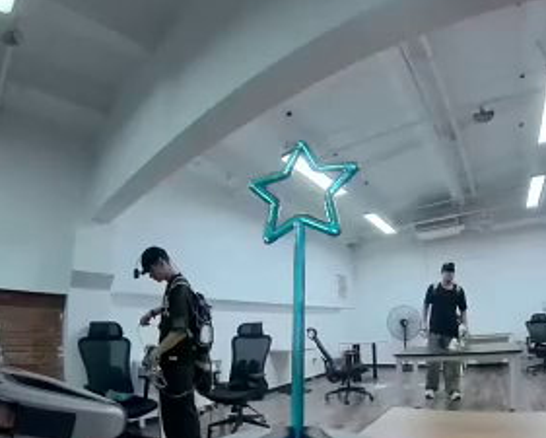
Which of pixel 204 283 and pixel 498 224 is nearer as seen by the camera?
pixel 204 283

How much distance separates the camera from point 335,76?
279.6cm

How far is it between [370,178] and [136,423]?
14.908 ft

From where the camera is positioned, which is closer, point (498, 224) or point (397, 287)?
point (498, 224)

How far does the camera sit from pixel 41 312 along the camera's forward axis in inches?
89.25

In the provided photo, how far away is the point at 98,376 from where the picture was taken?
215.1cm

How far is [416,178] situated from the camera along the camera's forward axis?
14.899ft

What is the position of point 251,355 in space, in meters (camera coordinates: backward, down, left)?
(-2.803, 1.389, 0.243)

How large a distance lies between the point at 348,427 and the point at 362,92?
341.3 centimetres

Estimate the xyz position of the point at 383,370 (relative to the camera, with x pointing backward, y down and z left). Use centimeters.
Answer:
(-484.4, 286.4, -212.0)

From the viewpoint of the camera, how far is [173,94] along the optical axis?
1.830 metres

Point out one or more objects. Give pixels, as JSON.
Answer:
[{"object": "thin teal star stick", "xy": [294, 365]}]

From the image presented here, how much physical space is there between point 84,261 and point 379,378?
4667 millimetres

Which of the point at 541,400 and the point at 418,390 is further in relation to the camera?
the point at 418,390

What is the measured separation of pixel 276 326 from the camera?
426.1 cm

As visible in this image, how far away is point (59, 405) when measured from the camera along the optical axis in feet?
0.497

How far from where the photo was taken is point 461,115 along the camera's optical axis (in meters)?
3.248

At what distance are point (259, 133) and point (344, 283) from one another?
3.783 metres
